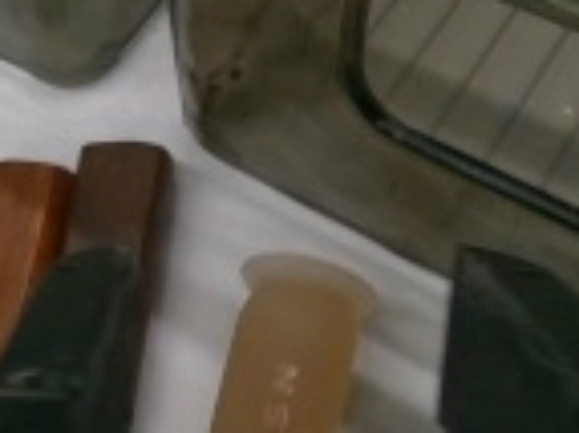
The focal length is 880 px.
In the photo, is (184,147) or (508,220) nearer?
(508,220)

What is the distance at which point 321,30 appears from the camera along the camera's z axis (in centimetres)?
11.4

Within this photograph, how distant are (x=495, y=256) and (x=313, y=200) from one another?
0.159 ft

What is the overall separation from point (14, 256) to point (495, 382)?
8.1cm

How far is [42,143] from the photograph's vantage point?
0.521ft

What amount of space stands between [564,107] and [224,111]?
6.1 cm

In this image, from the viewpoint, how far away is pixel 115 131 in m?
0.16

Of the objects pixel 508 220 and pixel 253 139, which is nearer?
pixel 508 220

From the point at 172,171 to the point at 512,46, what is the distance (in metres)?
0.07

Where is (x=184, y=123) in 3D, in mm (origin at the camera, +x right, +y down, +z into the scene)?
(-20, -17, 161)

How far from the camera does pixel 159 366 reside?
5.42 inches

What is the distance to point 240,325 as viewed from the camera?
0.13 meters

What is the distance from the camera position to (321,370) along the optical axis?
0.12 metres

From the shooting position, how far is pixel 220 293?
5.68 inches

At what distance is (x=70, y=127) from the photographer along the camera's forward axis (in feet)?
0.53

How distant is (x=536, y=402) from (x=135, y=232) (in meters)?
0.08

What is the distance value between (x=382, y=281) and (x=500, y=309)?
0.06 metres

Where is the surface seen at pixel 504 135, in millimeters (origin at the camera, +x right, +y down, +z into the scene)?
(37, -14, 158)

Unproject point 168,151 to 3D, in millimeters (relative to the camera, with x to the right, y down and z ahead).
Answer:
(-21, -11, 148)

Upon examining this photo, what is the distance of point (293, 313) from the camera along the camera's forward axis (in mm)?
125
